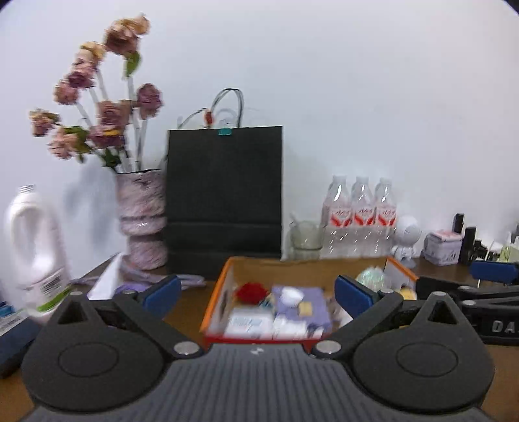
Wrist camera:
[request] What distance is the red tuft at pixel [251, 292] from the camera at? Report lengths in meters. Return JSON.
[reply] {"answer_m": 0.409}
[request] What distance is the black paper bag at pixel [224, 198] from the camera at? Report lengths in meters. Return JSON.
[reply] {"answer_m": 0.495}
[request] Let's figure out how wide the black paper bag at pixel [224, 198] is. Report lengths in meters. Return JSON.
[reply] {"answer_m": 0.248}
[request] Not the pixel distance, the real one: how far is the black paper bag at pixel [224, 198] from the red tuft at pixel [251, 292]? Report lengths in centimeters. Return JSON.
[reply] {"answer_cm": 20.0}
